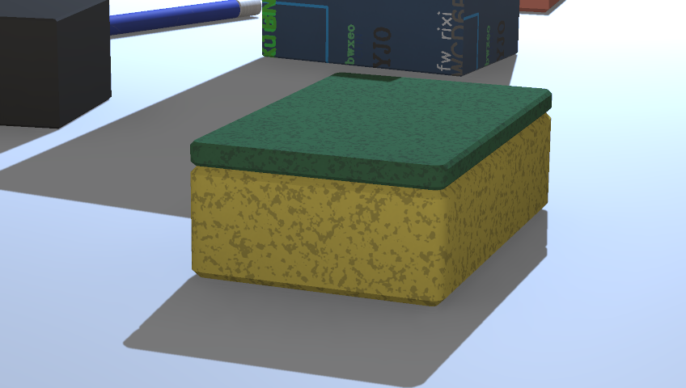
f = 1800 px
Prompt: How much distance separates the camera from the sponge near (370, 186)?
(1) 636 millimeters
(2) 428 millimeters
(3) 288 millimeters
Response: 2

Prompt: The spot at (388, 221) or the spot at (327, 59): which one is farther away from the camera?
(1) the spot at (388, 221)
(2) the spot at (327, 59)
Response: 2

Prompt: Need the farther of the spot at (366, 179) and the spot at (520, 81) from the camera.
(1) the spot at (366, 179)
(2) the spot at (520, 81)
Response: 2

